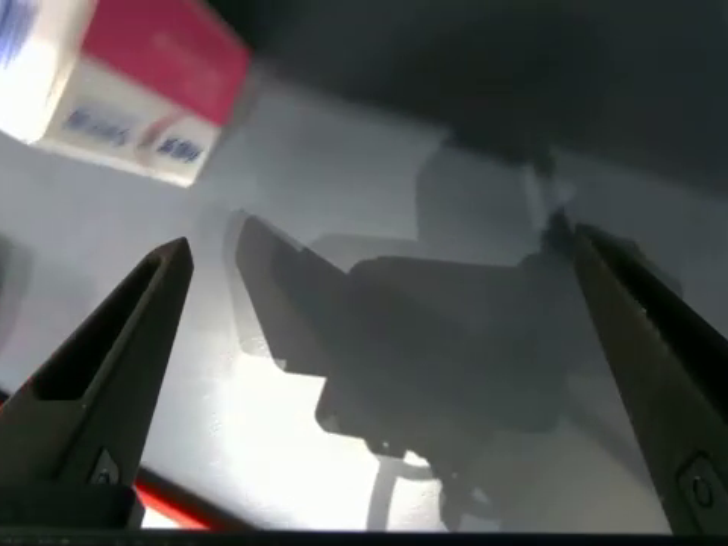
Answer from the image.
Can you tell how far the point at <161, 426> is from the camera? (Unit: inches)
6.8 inches

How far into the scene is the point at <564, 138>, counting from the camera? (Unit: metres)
0.134 metres

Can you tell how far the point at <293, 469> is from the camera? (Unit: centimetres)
16.5 centimetres

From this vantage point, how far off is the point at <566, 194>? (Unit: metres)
0.137 metres

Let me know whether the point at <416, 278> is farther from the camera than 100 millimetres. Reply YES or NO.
YES

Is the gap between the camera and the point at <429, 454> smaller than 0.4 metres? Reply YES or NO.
YES

